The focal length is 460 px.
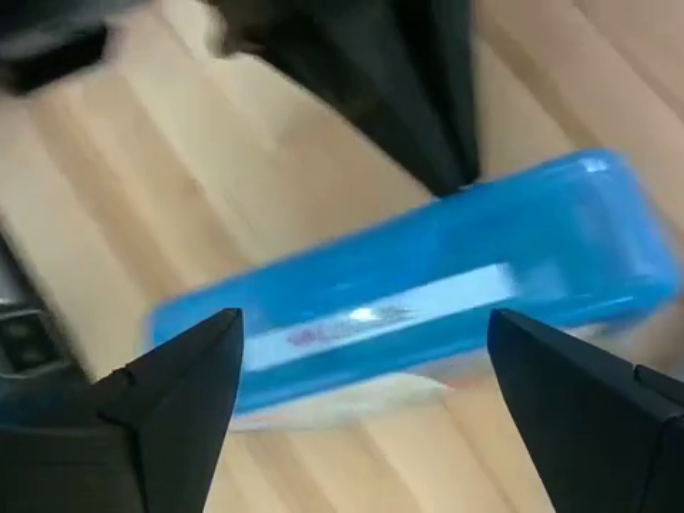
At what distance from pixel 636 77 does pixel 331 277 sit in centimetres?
20.2

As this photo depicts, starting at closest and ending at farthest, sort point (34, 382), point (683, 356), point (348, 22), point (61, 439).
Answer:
1. point (61, 439)
2. point (348, 22)
3. point (683, 356)
4. point (34, 382)

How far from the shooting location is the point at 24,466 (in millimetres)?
40

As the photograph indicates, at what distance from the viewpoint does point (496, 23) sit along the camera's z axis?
24.6 cm

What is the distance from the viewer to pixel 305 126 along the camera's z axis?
0.272m

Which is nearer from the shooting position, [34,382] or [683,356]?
[683,356]

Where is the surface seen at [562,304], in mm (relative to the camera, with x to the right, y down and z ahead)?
(55, 12, 116)

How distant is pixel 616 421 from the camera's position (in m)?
0.067

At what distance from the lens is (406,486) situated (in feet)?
0.849

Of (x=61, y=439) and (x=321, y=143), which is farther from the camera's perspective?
(x=321, y=143)

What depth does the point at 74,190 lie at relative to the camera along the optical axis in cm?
31.2

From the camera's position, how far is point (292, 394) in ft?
0.418

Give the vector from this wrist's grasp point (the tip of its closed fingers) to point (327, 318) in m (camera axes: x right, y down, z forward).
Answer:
(-0.012, -0.002, 0.017)

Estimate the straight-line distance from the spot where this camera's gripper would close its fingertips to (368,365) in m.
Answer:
0.018

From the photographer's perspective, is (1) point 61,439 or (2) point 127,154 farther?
(2) point 127,154

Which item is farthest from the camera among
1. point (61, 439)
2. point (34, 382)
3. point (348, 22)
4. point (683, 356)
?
point (34, 382)

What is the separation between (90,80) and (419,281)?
0.967 feet

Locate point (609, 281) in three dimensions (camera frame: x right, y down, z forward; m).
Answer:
(0.065, 0.006, 0.114)

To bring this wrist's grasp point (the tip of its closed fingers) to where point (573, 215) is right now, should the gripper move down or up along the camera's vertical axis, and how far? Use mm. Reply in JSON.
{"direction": "up", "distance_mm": 29}

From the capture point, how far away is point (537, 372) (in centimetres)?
8.7

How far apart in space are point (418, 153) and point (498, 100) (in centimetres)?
14.6

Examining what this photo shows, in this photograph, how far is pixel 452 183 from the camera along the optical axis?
12.9 cm

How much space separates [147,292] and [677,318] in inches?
11.71

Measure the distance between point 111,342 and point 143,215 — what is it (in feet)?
0.287

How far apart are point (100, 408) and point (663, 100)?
0.880 feet

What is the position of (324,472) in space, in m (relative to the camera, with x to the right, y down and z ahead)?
(-0.011, 0.126, 0.271)

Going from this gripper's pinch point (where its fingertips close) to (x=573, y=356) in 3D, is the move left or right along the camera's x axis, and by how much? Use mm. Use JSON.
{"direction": "right", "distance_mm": 31}
